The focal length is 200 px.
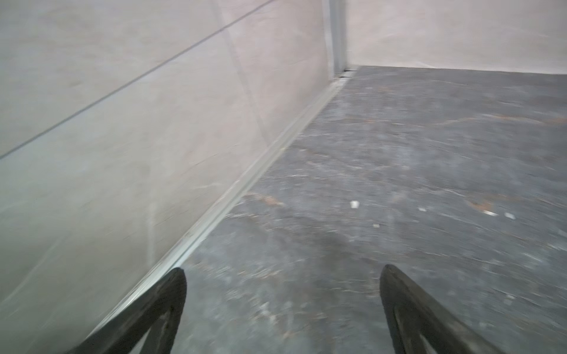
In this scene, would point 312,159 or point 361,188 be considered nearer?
point 361,188

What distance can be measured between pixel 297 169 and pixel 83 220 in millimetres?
285

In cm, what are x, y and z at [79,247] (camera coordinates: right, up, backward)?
(-25.3, -8.8, -24.7)

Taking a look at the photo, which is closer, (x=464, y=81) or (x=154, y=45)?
(x=154, y=45)

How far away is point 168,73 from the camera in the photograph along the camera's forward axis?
26.2cm

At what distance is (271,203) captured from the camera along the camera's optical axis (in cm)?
28.8

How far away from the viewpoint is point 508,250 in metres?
0.18

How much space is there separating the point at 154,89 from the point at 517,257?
0.42m

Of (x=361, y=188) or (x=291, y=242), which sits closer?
(x=291, y=242)

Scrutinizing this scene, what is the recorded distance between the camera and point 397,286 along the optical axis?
8.2cm

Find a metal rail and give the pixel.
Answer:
(245, 180)

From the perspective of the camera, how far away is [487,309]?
0.16 m

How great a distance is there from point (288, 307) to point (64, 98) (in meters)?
0.30

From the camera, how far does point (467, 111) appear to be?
29.7cm

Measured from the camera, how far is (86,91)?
8.32 inches

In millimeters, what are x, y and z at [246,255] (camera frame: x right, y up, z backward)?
(-45, -97, -245)

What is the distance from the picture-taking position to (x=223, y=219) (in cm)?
29.4

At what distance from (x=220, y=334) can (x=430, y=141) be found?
34.2cm
